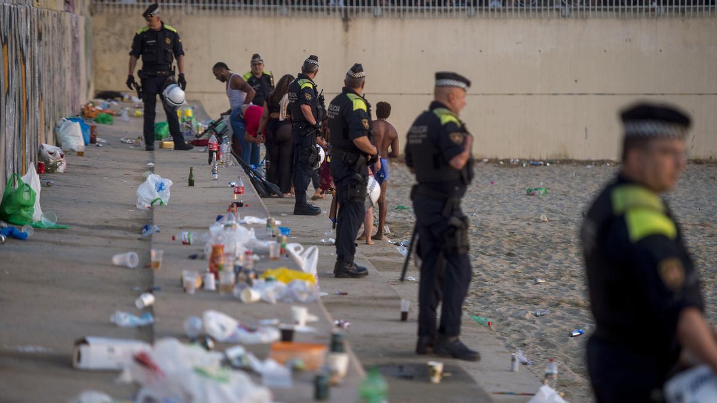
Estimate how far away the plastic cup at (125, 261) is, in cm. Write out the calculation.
Edges: (111, 258), (139, 260)
Actual size ≈ 21.3 cm
Apparent size = √((139 − 111)² + (260 − 258)²) = 28 px
Focal length ≈ 1920 px
Depth = focal length × actual size / apparent size = 1920 × 21.3 / 28 = 1460.6 cm
